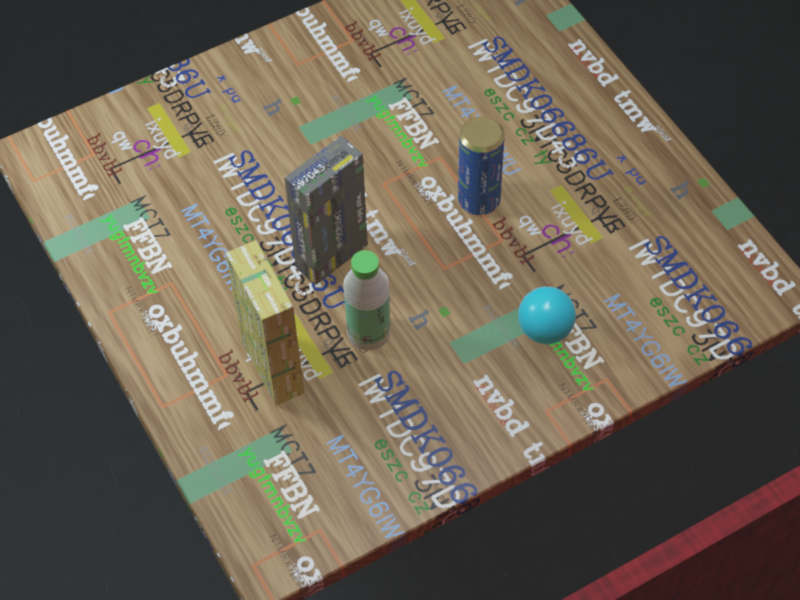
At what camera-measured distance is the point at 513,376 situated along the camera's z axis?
74.57 inches

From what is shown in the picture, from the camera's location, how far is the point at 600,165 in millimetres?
2058

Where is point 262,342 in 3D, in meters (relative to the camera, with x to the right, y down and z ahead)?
(-0.149, 0.046, 1.779)

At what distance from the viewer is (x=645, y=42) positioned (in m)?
3.10

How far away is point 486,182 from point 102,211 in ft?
1.57

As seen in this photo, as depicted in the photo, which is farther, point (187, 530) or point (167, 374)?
point (187, 530)

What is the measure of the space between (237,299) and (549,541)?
917 mm

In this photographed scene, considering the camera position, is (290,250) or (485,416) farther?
(290,250)

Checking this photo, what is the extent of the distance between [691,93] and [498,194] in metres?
1.15

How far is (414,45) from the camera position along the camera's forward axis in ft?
7.12

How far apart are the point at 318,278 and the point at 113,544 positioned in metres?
0.80

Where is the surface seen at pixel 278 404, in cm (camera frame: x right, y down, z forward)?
(-13.9, 12.0, 187.7)

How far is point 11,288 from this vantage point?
9.258 feet

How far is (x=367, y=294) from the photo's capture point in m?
1.82

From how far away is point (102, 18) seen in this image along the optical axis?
124.32 inches

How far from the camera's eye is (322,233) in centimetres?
189.6

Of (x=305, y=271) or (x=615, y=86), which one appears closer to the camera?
(x=305, y=271)
